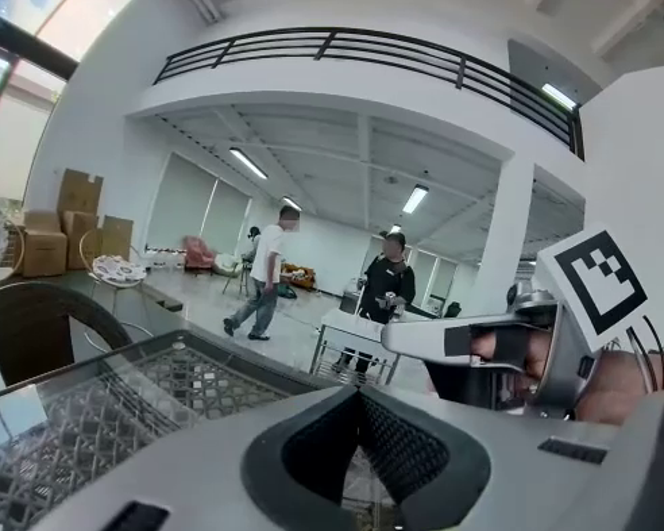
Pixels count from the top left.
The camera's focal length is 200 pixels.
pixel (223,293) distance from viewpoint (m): 3.52
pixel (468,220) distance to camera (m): 3.25
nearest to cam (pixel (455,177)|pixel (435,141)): pixel (435,141)
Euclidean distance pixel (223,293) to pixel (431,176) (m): 3.90
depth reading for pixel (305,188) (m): 4.87
